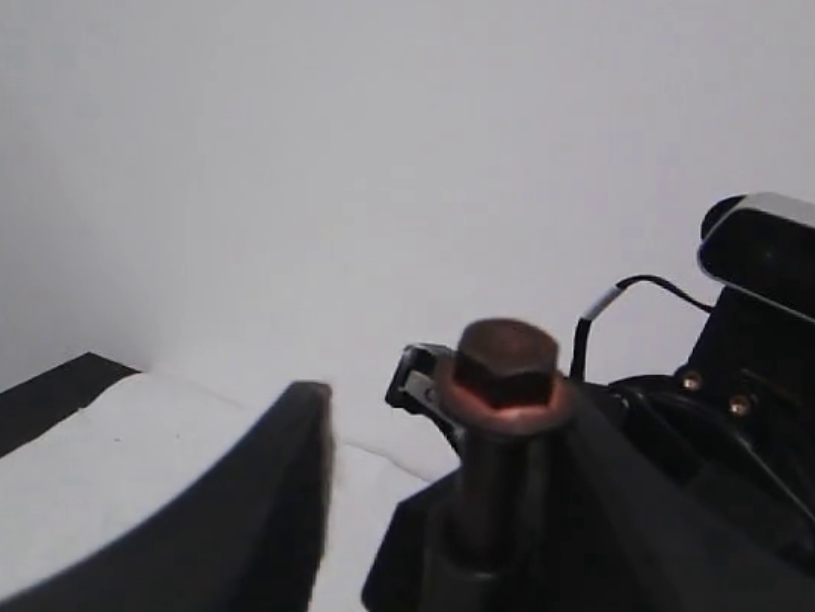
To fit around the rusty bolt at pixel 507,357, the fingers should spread 0.5 in.
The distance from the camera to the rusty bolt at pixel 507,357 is 3.7 in.
